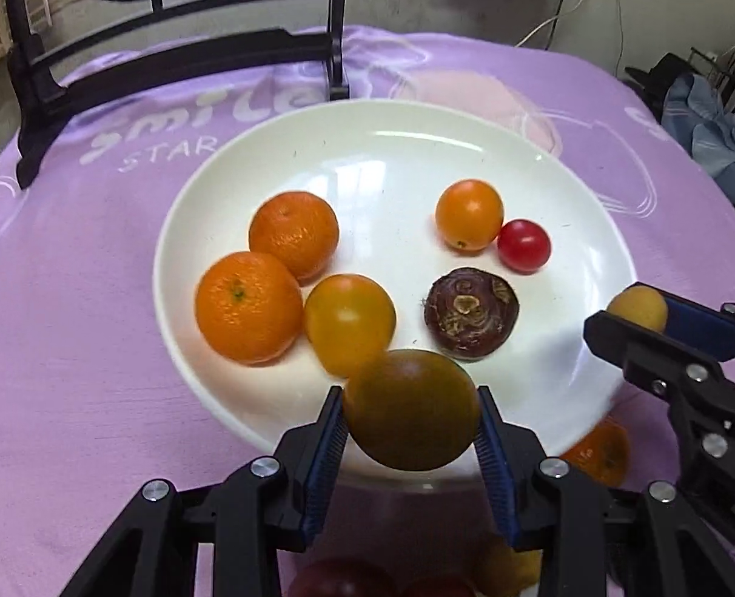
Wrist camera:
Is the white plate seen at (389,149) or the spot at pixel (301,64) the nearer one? It's the white plate seen at (389,149).
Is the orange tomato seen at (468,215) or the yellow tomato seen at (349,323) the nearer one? It's the yellow tomato.
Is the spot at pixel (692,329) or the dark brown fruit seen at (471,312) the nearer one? It's the spot at pixel (692,329).
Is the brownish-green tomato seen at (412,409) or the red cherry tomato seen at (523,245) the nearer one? It's the brownish-green tomato.
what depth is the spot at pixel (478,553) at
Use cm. 12.2 cm from the camera.
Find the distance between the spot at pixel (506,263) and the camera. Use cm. That's 19.6 cm.
